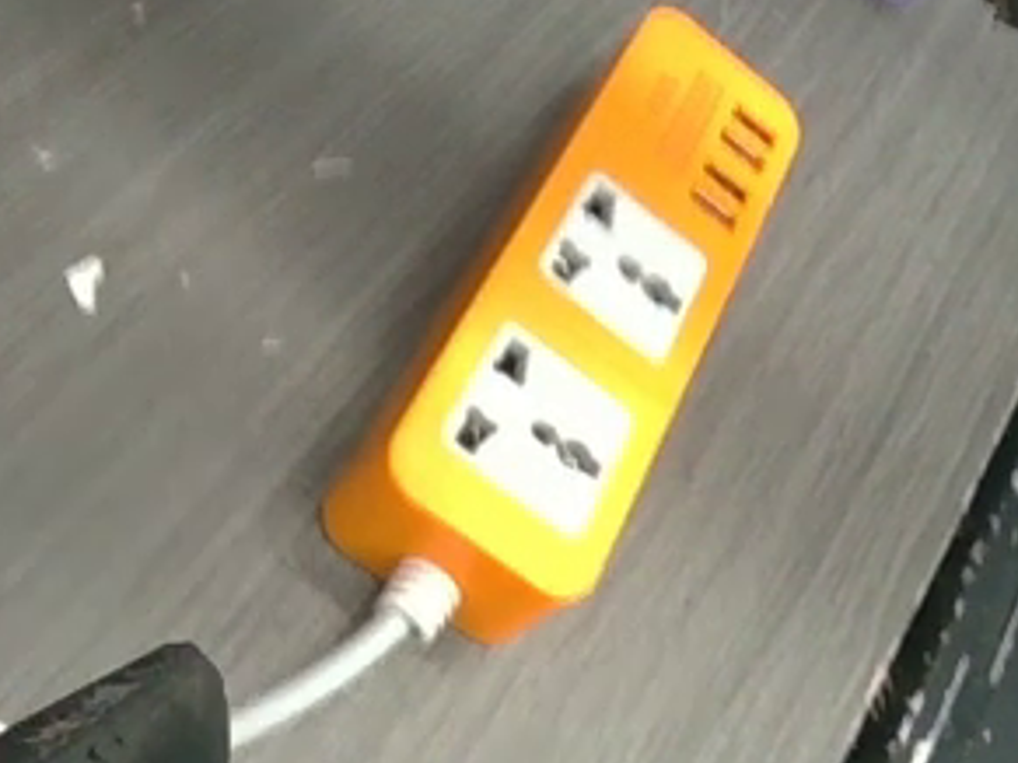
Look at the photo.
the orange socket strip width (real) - 5 centimetres.
